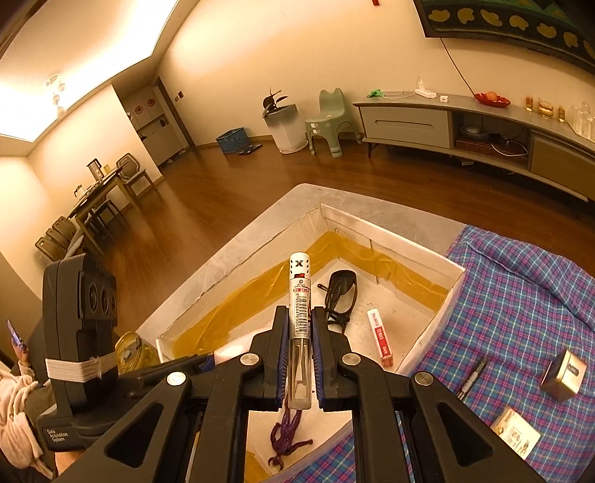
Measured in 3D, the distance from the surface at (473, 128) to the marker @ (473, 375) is 1.480 meters.
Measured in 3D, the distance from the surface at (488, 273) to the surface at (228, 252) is 0.539 meters.
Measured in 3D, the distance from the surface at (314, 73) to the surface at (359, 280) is 2.011 meters.
